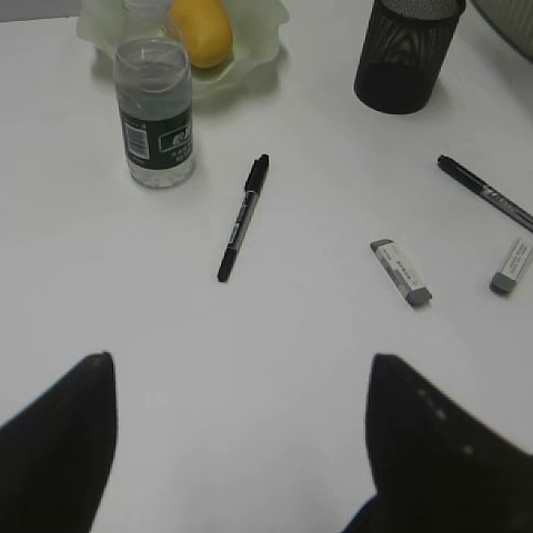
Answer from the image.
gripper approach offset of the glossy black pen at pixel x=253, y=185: 35.8cm
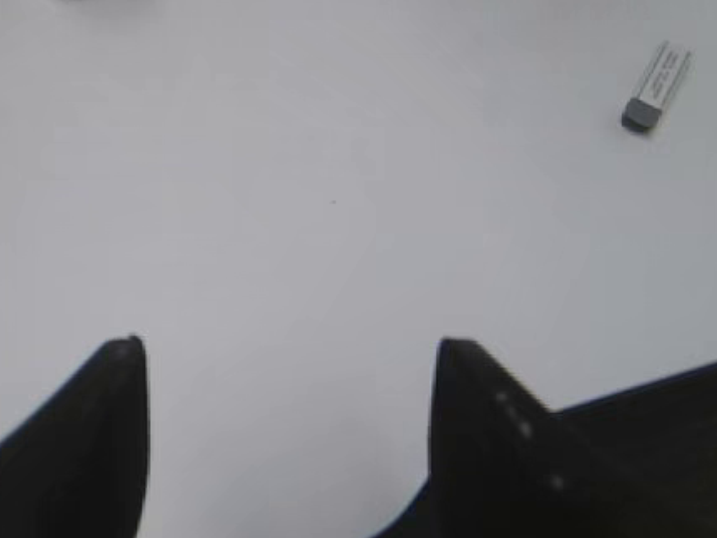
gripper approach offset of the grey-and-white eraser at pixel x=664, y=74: 30.3cm
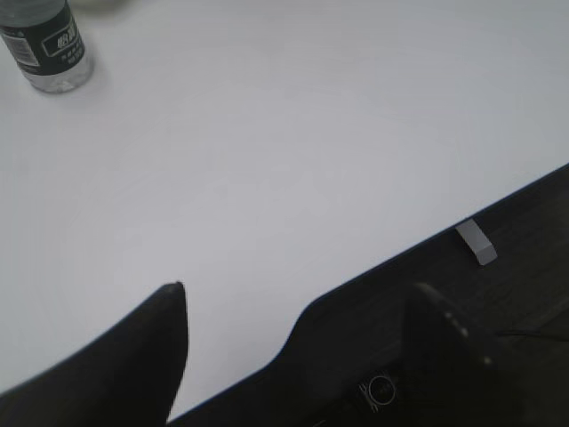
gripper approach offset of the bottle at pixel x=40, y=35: 26.4cm
